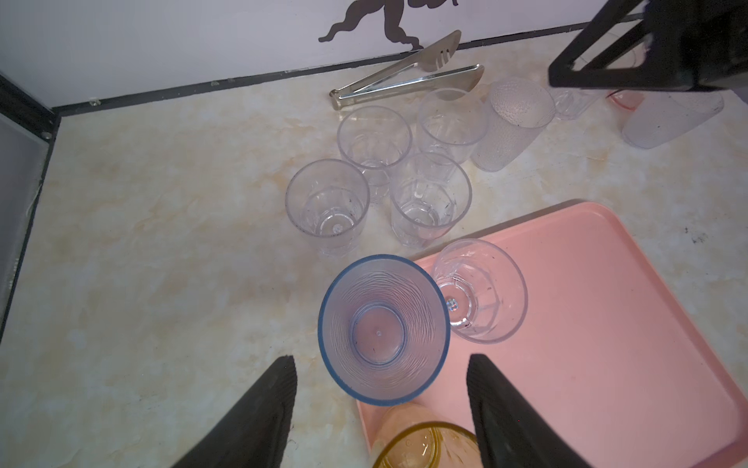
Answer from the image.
If one arm comes in from the left edge of the photo and another from the right, which arm is nearer to the frosted tumbler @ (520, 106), right or left?
Right.

Splitting the image down the middle and listing items per half, on which half's list, right or left, does the frosted tumbler appear?
Right.

Is the horizontal gap from the salmon-pink tray @ (606, 358) to the left edge bigger than half the image width?
Yes.

